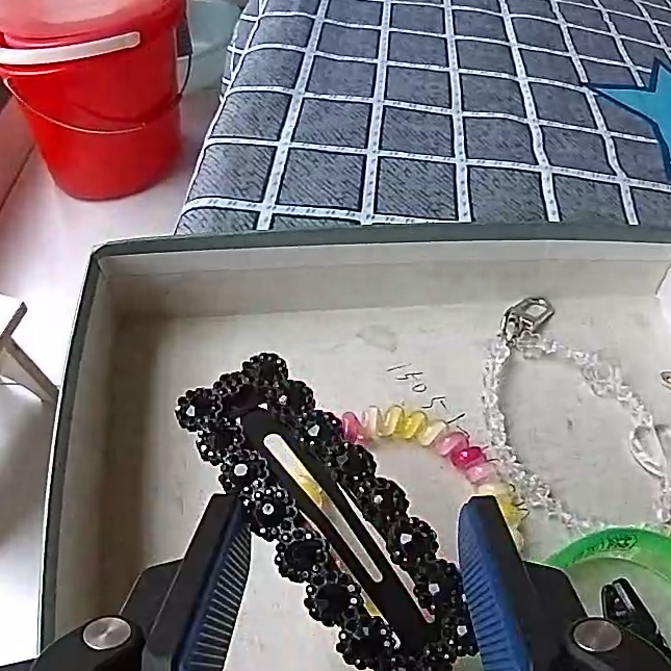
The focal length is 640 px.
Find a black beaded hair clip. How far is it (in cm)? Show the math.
Pixel: (257, 409)
Edge pixels: (276, 565), (388, 480)
Span in the image = √((388 − 276)² + (565 − 480)²) = 141 px
Real span ≈ 2.7 cm
Distance = focal length × real span / span in the image = 640 × 2.7 / 141 = 12.3 cm
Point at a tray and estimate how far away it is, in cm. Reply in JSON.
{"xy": [171, 315], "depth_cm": 20.7}
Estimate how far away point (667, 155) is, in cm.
29.3
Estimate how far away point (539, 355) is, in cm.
21.0
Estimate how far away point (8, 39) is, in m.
0.775
